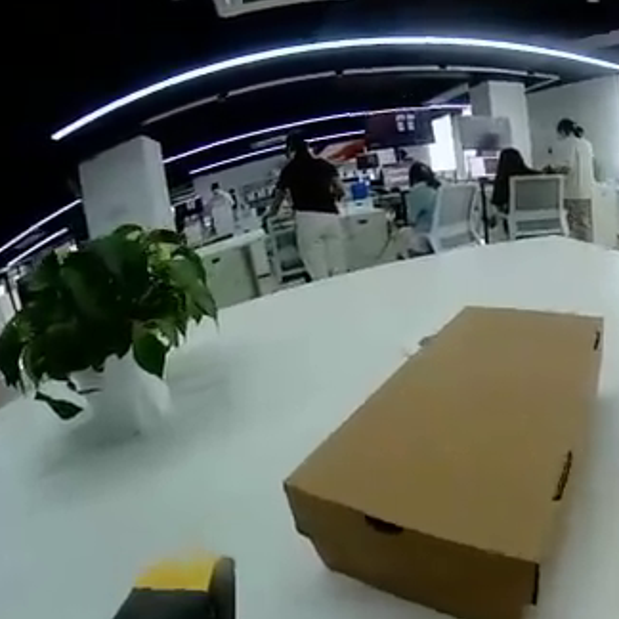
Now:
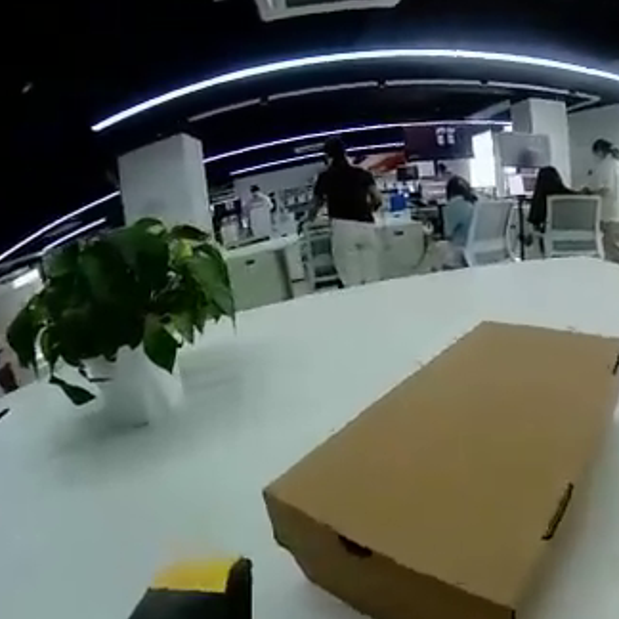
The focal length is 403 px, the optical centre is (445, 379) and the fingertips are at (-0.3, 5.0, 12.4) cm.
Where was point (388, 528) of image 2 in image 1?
[411, 505]
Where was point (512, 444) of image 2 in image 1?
[512, 420]
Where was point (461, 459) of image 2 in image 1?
[467, 438]
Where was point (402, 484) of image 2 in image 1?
[416, 465]
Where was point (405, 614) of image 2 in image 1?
[426, 586]
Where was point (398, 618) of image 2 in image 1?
[418, 590]
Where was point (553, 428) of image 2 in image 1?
[546, 405]
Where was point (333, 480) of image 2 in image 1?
[351, 467]
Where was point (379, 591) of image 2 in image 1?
[400, 568]
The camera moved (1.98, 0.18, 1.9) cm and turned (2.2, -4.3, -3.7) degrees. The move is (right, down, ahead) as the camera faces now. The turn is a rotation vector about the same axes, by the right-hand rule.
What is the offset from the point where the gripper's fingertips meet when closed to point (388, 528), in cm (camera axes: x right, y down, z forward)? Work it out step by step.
Match in image 1: (411, 505)
Lens distortion: small
With the camera's turn undone = (411, 505) rotated by (-2.2, 4.3, 3.7) degrees = (432, 520)
Shift in x = 432 − 388 = 44 px
Pixels from centre = 432 − 445 = -13 px
Depth = (focal length × move right − pixels from centre × move ahead) ÷ shift = (403 × 1.98 − (-13) × 1.9) ÷ 44 = (797.94 − (-24.7)) ÷ 44 = 822.64 ÷ 44 = 18.7 cm
Right of the camera ≈ -2.8 cm
Down from the camera ≈ 7.3 cm
Offset = (right, down, depth) − fingertips = (-2.8, 7.3, 18.7) − (-0.3, 5.0, 12.4) = (-2.5, 2.3, 6.3) cm
Would closing now pinch that exact spot? no
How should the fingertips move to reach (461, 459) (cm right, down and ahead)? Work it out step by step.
Match in image 1: (467, 438)
Lens distortion: small
With the camera's turn undone = (467, 438) rotated by (-2.2, 4.3, 3.7) degrees = (493, 457)
Shift in x = 493 − 461 = 32 px
Pixels from centre = 493 − 445 = 48 px
Depth = (focal length × move right − pixels from centre × move ahead) ÷ shift = (403 × 1.98 − 48 × 1.9) ÷ 32 = (797.94 − 91.2) ÷ 32 = 706.74 ÷ 32 = 22.1 cm
Right of the camera = (x − centre x) × depth ÷ focal length = (461 − 445) × 22.1 ÷ 403 = 0.9 cm
Down from the camera = (y − centre y) × depth ÷ focal length = (459 − 379) × 22.1 ÷ 403 = 4.4 cm
Offset = (right, down, depth) − fingertips = (0.9, 4.4, 22.1) − (-0.3, 5.0, 12.4) = (1.2, -0.6, 9.7) cm
Would closing now pinch that exact spot? no
